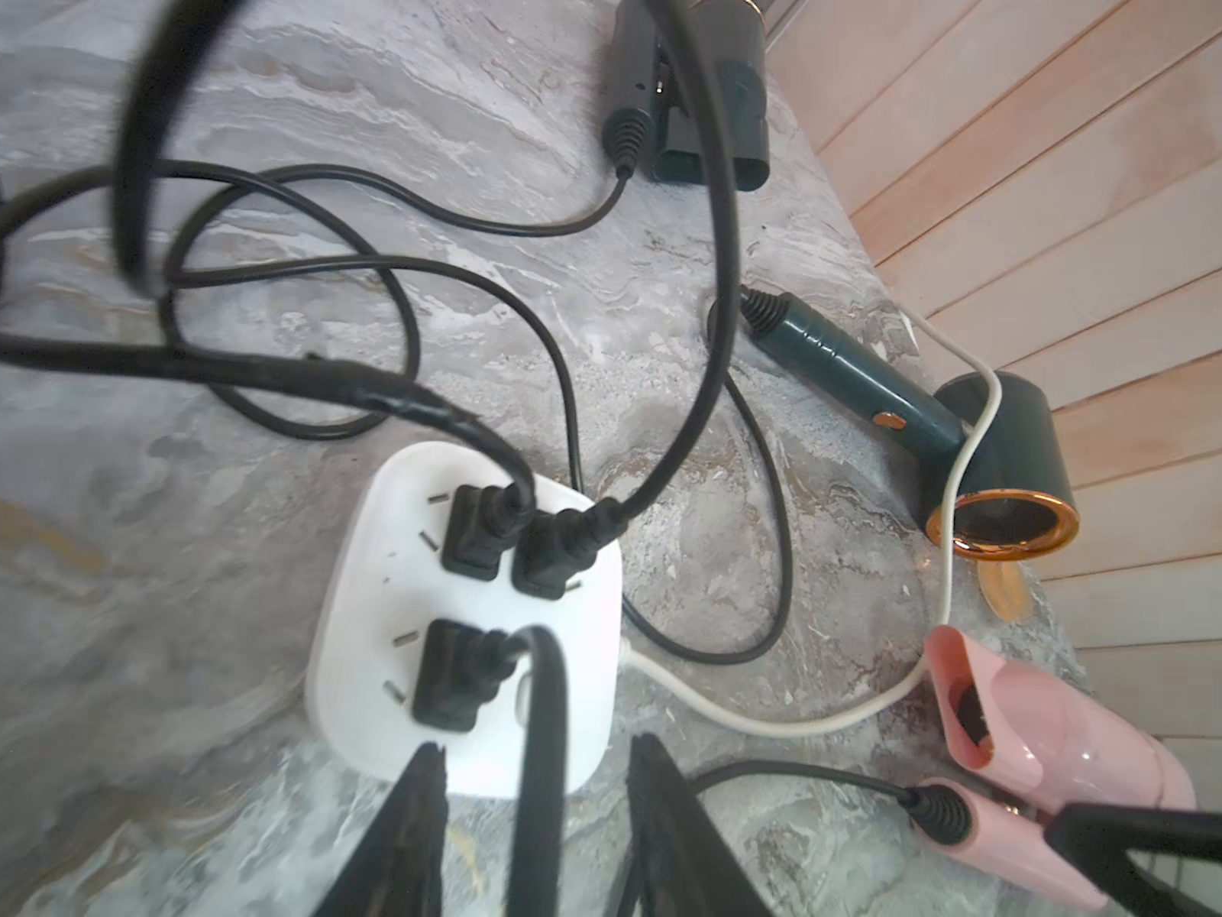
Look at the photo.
Tell me if the black plug seen at (x=468, y=660) would slide into a 1 centimetre opening without touching the sides.
no
Which is the closer of the two, the white power strip or the dark blow dryer seen at (x=1018, y=520)?
the white power strip
